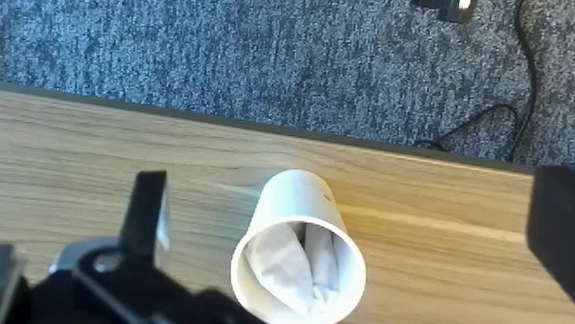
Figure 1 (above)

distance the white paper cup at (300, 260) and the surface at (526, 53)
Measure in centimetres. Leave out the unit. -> 89.1
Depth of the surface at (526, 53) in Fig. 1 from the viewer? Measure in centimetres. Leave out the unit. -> 122.2
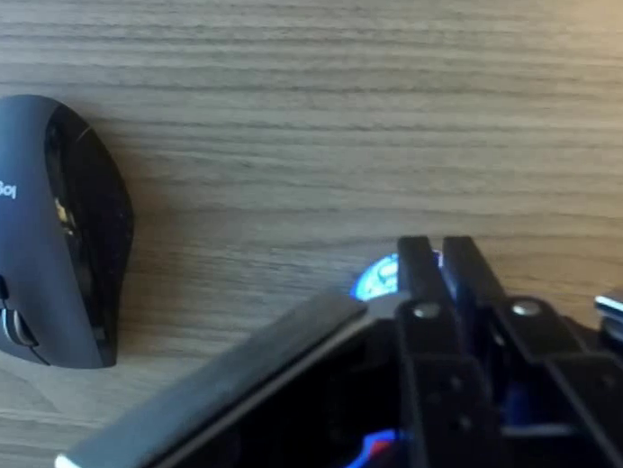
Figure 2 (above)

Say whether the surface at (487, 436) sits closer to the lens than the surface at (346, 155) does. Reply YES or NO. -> YES
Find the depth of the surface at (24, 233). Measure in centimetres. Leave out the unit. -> 23.0
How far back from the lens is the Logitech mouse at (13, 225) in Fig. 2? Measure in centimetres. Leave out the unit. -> 22.9
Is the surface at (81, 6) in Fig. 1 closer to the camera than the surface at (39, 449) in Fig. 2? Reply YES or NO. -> NO
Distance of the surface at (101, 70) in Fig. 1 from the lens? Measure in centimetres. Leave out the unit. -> 126.0
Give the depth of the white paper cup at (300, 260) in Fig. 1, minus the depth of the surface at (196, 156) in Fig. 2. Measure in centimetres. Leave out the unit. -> 22.6
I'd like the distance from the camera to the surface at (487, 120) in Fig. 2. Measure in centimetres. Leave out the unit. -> 23.8
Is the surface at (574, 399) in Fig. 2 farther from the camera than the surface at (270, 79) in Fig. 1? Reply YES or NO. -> NO
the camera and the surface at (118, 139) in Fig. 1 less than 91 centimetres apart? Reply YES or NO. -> YES
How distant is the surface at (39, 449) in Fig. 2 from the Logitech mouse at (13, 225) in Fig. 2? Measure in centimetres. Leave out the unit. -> 11.4
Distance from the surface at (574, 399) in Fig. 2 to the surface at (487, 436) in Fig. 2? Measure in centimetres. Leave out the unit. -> 1.6
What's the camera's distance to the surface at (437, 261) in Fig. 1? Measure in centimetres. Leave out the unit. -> 56.4
